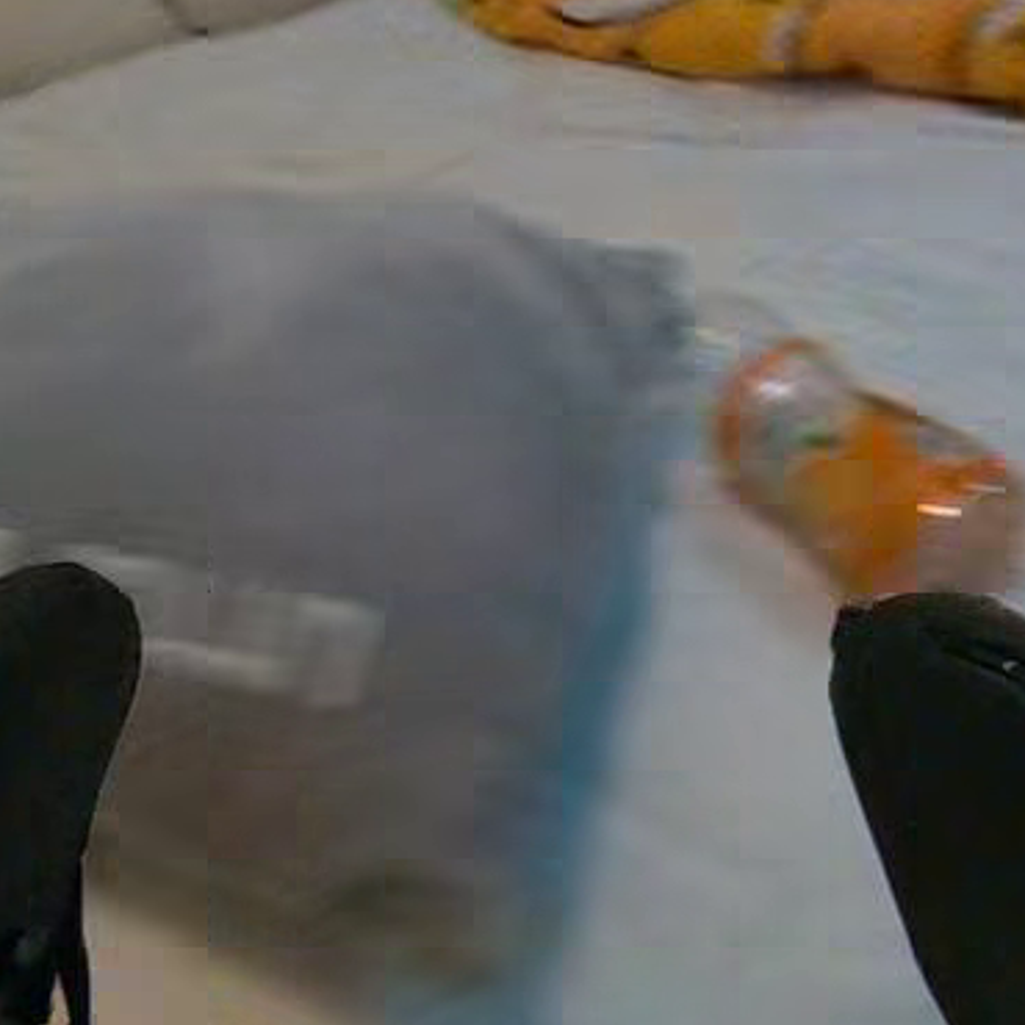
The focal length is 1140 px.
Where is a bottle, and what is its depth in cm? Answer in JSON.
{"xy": [893, 494], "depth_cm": 33.3}
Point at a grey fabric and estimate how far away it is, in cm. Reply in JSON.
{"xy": [339, 425], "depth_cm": 27.3}
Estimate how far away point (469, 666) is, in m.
0.252
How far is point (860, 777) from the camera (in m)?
0.098
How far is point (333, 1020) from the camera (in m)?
0.286
